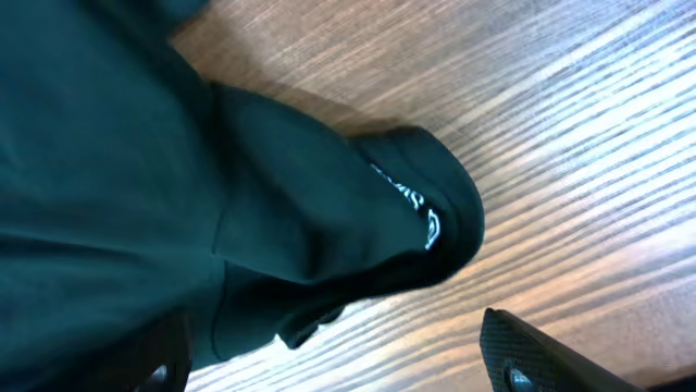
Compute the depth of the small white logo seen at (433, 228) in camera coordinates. 166 mm
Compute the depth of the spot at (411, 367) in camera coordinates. 219 mm
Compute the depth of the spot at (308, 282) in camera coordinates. 175 mm
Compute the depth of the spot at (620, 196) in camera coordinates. 164 mm
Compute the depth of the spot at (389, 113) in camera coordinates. 149 mm
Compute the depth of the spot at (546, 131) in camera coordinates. 151 mm
